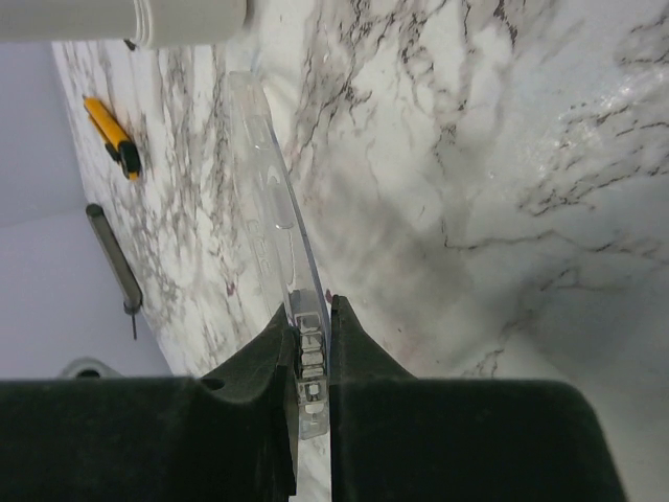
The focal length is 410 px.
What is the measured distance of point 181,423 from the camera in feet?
0.124

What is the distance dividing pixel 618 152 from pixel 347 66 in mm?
94

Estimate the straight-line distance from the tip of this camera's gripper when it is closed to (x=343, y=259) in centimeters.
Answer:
4.8

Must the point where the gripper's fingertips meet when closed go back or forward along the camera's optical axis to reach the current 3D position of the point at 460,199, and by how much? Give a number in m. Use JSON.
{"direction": "back", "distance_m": 0.018}

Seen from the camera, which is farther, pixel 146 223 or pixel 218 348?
pixel 146 223

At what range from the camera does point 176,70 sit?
0.269m

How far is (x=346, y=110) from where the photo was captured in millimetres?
157

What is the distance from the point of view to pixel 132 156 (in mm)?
411

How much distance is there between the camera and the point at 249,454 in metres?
0.055

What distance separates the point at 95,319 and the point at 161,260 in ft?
1.367

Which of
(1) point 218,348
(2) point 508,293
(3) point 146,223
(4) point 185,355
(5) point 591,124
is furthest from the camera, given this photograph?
(4) point 185,355

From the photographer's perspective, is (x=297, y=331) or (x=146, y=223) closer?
(x=297, y=331)

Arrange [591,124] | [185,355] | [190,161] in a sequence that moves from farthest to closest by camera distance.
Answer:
1. [185,355]
2. [190,161]
3. [591,124]

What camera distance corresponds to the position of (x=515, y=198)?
0.116 metres

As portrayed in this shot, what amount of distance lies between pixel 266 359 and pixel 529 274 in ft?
0.265

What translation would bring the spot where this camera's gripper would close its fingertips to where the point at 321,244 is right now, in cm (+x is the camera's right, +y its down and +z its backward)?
(-0.2, -2.4, -5.5)

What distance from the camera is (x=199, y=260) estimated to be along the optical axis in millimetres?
377

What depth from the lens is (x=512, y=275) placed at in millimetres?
126

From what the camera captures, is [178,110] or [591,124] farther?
[178,110]

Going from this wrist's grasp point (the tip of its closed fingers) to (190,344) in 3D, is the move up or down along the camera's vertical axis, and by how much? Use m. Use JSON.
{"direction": "down", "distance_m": 0.100}

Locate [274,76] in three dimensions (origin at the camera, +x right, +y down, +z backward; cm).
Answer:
(-2.9, -8.1, -18.6)

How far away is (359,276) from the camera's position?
18.9 centimetres

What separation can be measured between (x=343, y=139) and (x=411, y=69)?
0.143 feet

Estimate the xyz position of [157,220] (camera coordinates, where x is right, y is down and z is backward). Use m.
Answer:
(-0.198, -0.037, -0.448)

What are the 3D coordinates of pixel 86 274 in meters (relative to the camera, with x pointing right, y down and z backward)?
(-0.519, 0.042, -0.838)

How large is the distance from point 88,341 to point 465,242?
845 millimetres
